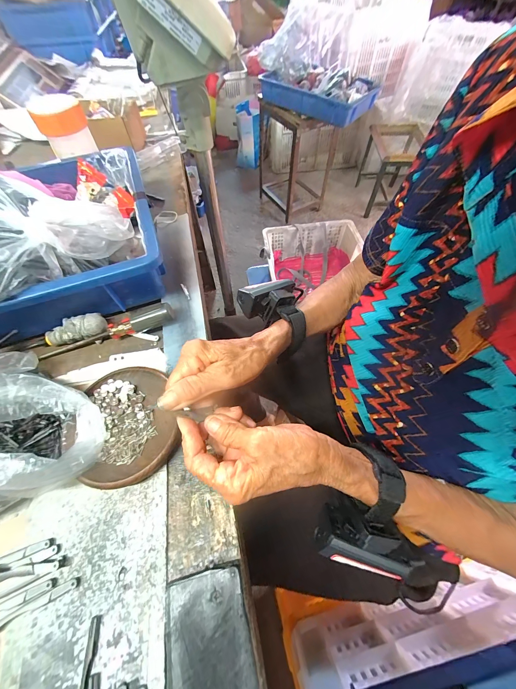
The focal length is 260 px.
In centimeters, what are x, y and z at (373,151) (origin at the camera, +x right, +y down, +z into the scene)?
(64.6, -107.4, 144.2)

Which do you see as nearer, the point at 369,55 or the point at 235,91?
the point at 369,55

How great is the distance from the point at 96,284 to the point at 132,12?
13.85 inches

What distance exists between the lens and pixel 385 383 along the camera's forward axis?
279mm

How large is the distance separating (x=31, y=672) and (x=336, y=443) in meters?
0.28

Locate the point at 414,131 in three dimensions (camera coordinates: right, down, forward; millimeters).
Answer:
(801, -1091, 1327)

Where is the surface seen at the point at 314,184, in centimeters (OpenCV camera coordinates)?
(36.9, -104.7, 169.6)

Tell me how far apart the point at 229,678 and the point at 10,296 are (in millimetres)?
359

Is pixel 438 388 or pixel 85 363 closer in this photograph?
pixel 438 388

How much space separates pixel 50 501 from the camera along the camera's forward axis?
0.778ft

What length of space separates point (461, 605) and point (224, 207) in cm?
171.7

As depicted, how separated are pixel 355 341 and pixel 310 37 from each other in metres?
1.77

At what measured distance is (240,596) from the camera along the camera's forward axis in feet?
0.63

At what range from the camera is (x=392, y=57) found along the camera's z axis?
1188 mm

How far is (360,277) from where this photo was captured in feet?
1.08

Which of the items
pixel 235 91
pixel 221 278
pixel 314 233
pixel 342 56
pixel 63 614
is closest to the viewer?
pixel 63 614

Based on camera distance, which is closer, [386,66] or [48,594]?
[48,594]

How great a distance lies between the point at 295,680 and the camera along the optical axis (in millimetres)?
413

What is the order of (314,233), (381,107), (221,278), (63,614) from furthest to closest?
1. (381,107)
2. (314,233)
3. (221,278)
4. (63,614)

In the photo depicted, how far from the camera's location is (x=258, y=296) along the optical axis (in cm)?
28.8

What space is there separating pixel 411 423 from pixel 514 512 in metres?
0.09

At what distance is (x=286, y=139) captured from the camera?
1.49 meters

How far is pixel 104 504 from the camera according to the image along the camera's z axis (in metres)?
0.23
